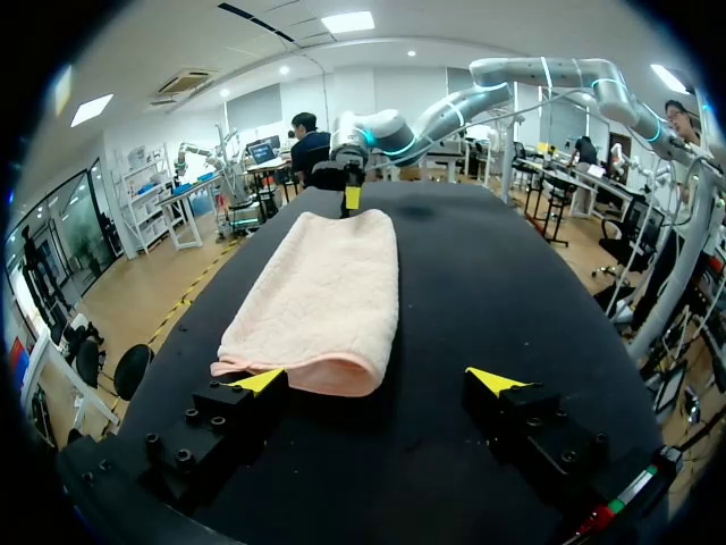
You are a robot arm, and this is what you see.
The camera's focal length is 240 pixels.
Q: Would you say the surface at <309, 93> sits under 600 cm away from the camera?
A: yep
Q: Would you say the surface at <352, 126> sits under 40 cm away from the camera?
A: nope
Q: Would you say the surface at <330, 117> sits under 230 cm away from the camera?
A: nope
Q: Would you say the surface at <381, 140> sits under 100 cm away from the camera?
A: yep
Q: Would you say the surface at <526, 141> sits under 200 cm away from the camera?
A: nope
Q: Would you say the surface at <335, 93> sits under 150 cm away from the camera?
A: nope
